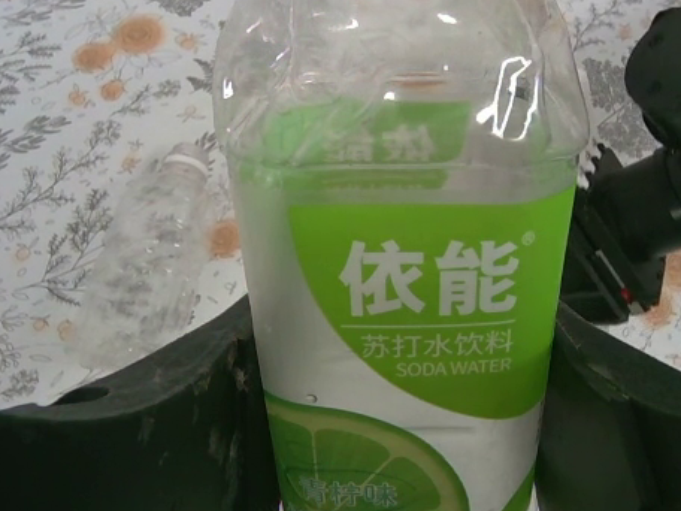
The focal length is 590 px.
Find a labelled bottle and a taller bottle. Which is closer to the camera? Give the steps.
Labelled bottle: pixel (142, 281), depth ~ 41.5 cm
Taller bottle: pixel (400, 117), depth ~ 8.3 cm
Comparison: 8.3 < 41.5
Answer: taller bottle
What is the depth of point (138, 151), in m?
0.454
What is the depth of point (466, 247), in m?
0.088
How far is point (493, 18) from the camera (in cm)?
8.9
